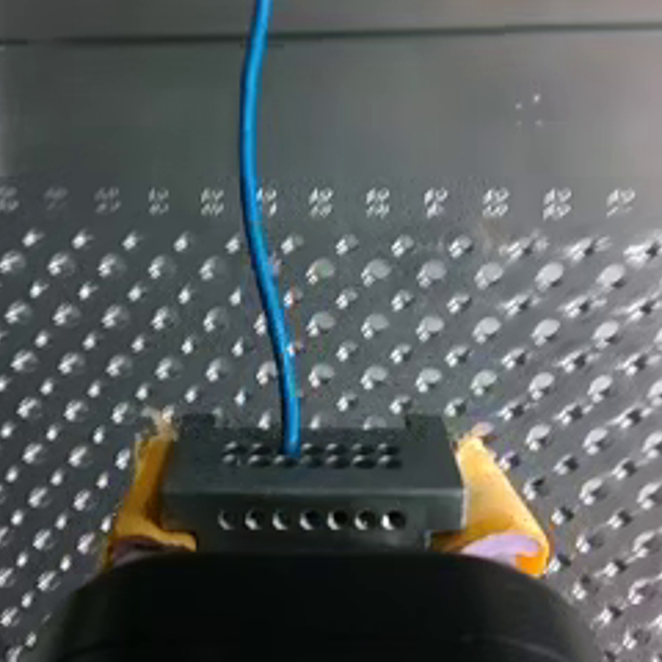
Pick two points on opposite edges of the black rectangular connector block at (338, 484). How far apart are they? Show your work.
True size ≈ 4.0 cm
Opposite edges: (164, 484), (462, 484)
Size in the image = 462 − 164 = 298 px
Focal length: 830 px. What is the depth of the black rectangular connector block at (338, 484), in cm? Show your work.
Depth = focal length × true size ÷ size in the image = 830 × 4.0 ÷ 298 = 11.1 cm
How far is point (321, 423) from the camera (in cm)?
31.6
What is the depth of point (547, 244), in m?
0.28
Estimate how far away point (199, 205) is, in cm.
30.1
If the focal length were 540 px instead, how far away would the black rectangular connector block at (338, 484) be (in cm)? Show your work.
Depth = focal length × true size ÷ size in the image = 540 × 4.0 ÷ 298 = 7.2 cm
